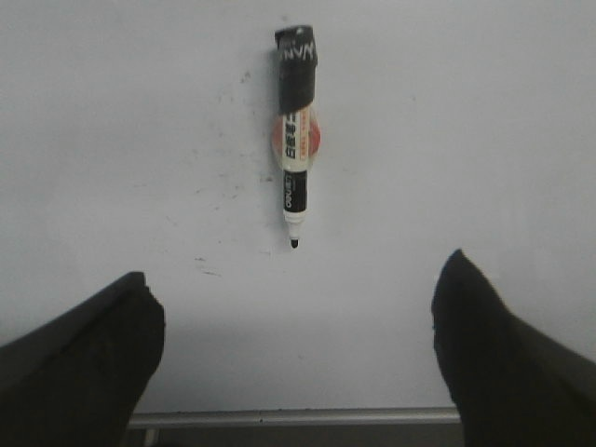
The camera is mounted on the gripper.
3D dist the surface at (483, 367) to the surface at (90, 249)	30 centimetres
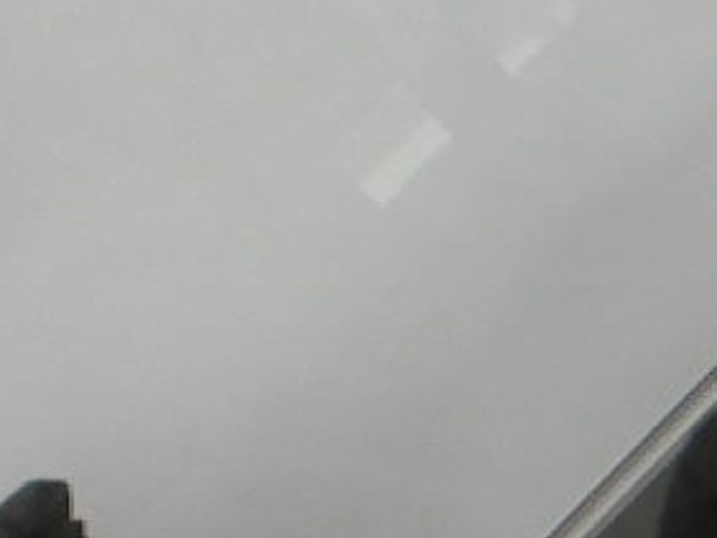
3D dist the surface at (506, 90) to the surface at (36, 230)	13 centimetres
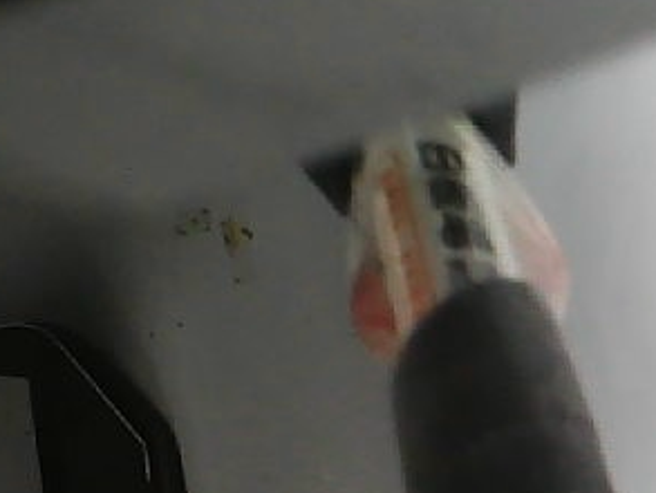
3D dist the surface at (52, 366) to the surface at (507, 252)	86 centimetres
